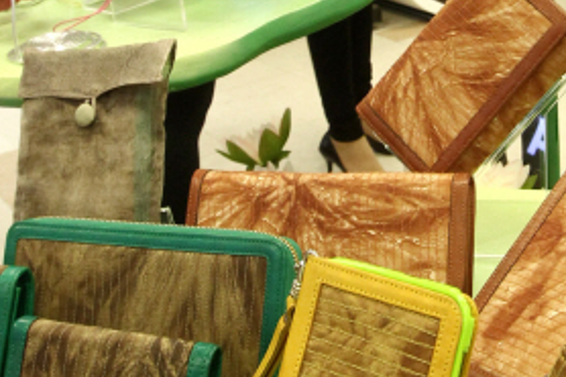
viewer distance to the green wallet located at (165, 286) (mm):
737
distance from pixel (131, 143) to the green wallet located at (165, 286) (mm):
125
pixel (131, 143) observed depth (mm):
832
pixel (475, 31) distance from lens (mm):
923
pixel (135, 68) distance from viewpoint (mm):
833
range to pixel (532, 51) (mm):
892
